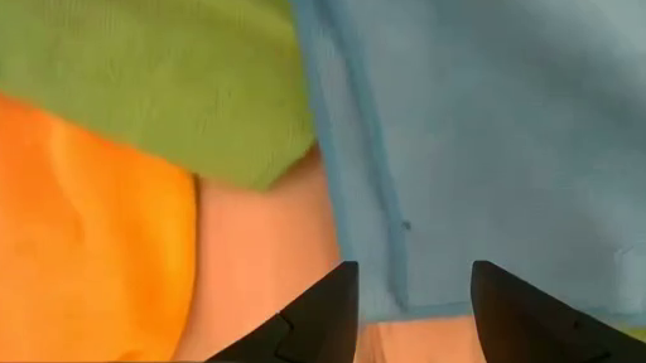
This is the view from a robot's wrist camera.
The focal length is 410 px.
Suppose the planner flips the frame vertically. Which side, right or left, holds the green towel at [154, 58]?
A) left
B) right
A
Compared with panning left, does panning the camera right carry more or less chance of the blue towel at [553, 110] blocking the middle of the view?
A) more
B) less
A
